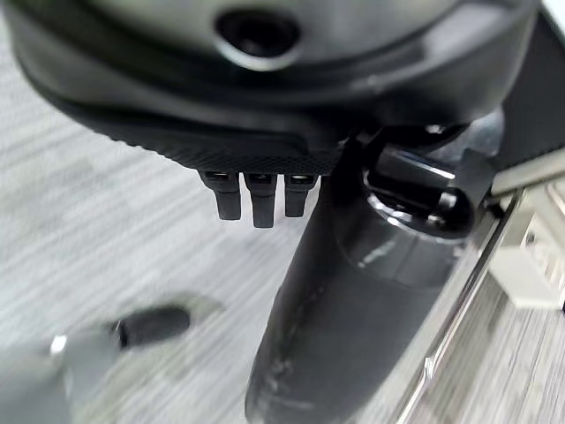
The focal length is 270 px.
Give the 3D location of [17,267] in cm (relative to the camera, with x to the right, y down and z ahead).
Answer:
(-47.6, 7.8, 45.6)

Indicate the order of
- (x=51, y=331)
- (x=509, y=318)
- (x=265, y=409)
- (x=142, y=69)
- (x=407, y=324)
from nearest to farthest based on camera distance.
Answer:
(x=142, y=69), (x=407, y=324), (x=265, y=409), (x=51, y=331), (x=509, y=318)

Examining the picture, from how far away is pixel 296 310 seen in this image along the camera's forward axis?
0.276ft

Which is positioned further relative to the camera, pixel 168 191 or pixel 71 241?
pixel 168 191

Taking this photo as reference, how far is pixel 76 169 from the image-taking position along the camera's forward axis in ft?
1.757

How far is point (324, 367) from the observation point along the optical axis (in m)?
0.084

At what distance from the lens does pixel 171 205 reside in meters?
0.593

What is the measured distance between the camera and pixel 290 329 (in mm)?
87

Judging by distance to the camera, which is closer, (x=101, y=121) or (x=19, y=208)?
(x=101, y=121)

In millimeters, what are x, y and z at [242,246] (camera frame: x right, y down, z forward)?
(-126, 60, 638)

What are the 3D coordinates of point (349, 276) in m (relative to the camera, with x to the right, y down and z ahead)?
(0.014, 0.015, 0.071)

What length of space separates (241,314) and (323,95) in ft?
2.006

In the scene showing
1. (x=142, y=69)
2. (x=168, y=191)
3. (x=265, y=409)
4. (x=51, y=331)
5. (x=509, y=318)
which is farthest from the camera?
(x=509, y=318)

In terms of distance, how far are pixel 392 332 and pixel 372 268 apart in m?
0.021

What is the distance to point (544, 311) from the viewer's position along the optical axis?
107.5 centimetres

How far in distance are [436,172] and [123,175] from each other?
0.646m

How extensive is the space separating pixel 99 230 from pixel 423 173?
61.6 centimetres

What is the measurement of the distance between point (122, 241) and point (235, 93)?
0.590 metres

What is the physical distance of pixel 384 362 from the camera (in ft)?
0.261

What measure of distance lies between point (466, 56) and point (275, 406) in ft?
0.383

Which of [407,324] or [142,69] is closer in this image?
[142,69]

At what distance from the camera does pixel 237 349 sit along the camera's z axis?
1.909ft

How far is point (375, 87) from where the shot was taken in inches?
1.86
